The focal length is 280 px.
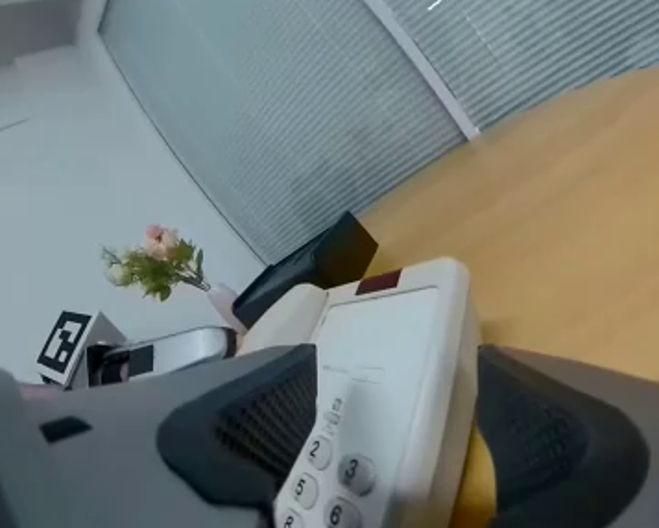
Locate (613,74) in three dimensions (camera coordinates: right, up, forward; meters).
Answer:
(0.699, 0.451, 0.367)

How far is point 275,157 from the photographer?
999mm

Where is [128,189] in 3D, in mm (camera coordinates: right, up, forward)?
(-1018, 328, 1261)

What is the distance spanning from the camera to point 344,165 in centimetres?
89.3

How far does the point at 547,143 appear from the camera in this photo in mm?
287

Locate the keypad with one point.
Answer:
[318,501]

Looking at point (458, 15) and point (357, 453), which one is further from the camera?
point (458, 15)

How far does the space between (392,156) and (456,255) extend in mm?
627

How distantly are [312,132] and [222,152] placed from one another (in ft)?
1.516

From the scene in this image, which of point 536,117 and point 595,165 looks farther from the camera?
point 536,117

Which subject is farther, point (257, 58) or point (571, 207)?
point (257, 58)

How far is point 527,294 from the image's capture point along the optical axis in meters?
0.157

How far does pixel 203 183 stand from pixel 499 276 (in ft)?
4.439

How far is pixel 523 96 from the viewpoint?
521 mm

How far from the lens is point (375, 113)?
73.8 cm

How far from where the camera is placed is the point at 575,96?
328 millimetres

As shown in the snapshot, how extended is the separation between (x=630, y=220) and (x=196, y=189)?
1480 mm

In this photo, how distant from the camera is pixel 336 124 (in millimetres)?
816
